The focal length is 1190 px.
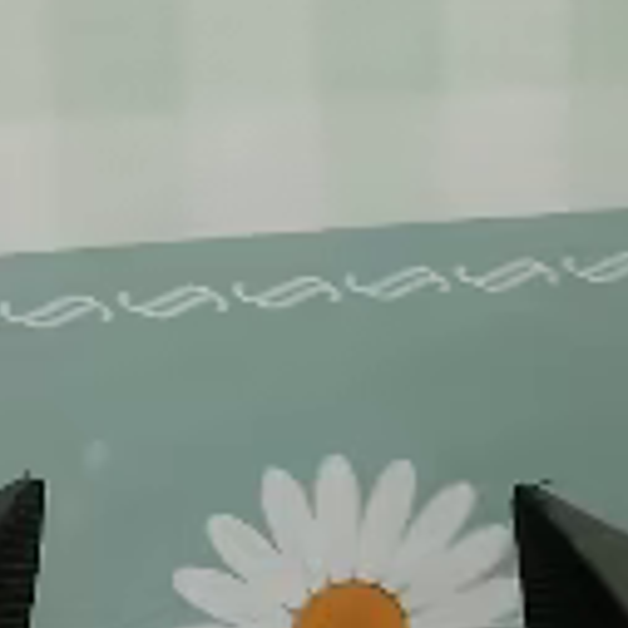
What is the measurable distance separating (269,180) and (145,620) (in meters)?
0.140

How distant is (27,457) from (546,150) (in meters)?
0.185

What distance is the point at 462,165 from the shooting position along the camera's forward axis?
1.207 feet

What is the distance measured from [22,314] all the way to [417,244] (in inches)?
4.79

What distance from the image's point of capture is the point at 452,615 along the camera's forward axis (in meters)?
0.379

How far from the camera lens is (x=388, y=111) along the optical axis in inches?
14.26

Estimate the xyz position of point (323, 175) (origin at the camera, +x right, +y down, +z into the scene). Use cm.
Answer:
(0.3, -4.2, 36.1)

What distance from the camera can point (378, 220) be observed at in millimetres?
366

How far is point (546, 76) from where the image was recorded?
0.369 metres

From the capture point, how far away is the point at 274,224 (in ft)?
1.183

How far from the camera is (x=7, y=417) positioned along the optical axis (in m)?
0.353

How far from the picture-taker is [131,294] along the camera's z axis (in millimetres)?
356

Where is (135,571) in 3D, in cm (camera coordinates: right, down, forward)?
(-5.5, 7.9, 36.2)

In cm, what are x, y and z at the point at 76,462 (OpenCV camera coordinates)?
(-7.2, 4.5, 35.7)

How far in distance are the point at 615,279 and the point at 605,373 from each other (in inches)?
1.19

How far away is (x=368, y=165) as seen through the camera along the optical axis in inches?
14.30

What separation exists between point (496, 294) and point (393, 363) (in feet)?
0.129

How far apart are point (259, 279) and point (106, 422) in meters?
0.064
